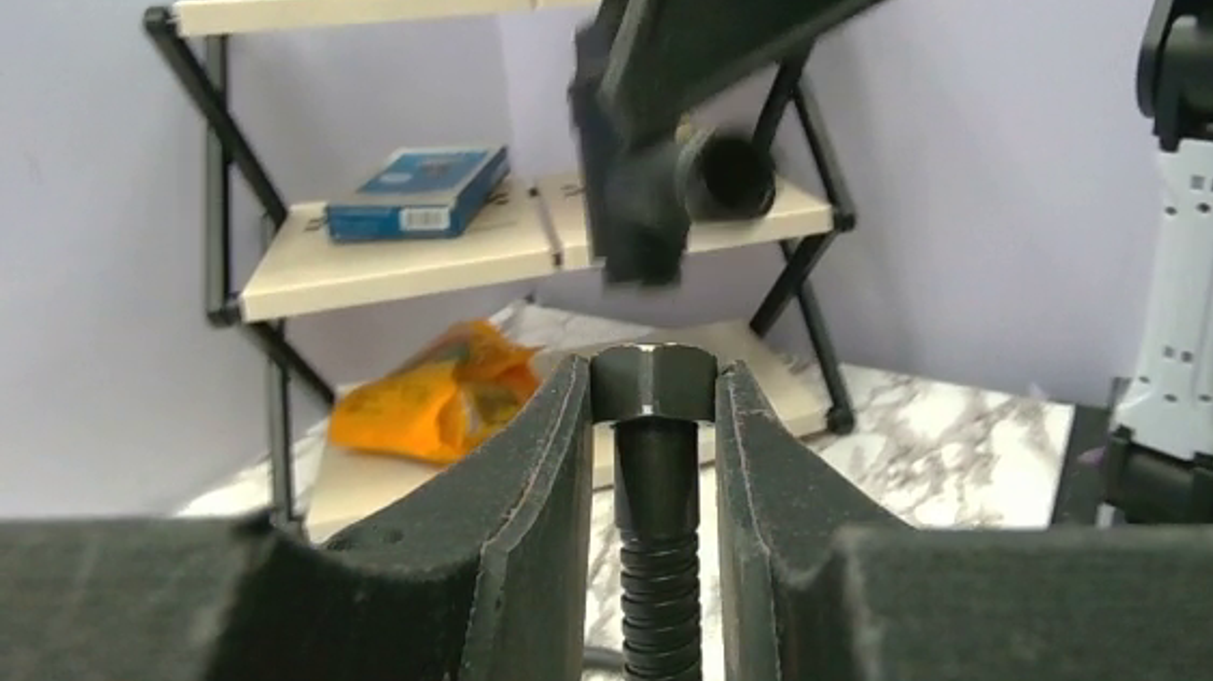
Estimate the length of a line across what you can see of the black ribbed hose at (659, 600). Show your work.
Actual span ~ 1.3 cm
Endpoints: (624, 601), (699, 599)
Span in the image = sqrt((699 - 624)**2 + (601 - 599)**2) = 75 px
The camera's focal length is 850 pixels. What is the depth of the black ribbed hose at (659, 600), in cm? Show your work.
Depth = focal length * actual span / span in the image = 850 * 1.3 / 75 = 14.7 cm
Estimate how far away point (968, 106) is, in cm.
83.4
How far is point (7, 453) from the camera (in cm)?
64.9
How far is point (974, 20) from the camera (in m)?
0.801
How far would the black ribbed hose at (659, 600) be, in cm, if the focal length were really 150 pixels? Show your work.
Depth = focal length * actual span / span in the image = 150 * 1.3 / 75 = 2.6 cm
